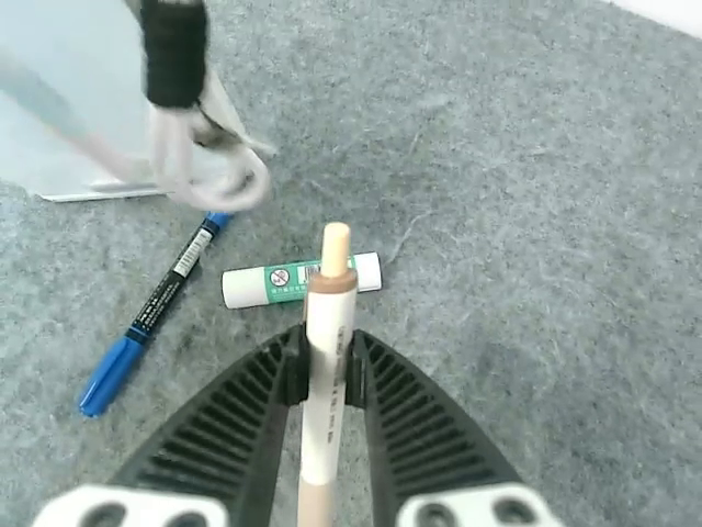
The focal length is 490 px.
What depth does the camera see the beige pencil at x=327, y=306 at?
~12.3 centimeters
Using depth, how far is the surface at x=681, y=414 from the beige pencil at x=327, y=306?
~20.8 centimeters
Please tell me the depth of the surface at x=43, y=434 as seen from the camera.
~24.8 centimeters
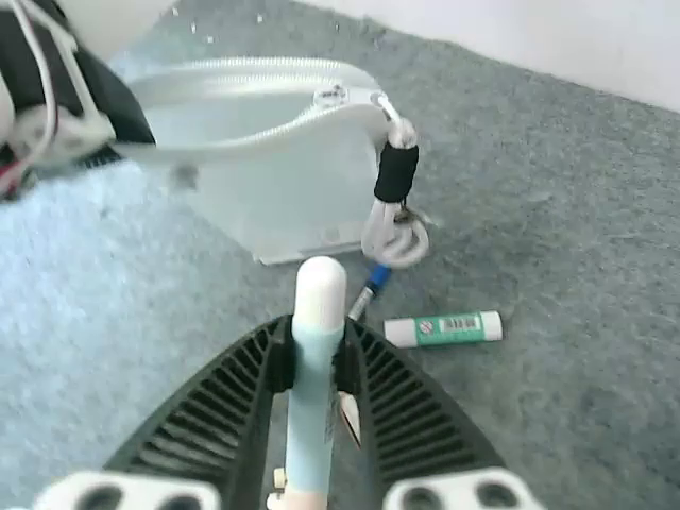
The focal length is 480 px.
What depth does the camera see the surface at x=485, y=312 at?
~33.4 centimeters
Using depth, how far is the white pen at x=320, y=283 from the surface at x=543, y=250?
~30.0 centimeters
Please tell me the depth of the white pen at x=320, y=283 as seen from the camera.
~12.0 centimeters
